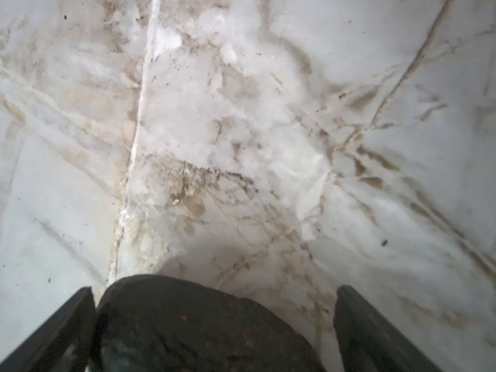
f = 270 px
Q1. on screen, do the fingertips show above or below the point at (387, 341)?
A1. above

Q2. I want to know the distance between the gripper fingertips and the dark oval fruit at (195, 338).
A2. 0.016 metres

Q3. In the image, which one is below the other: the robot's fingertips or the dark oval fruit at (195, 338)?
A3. the dark oval fruit at (195, 338)

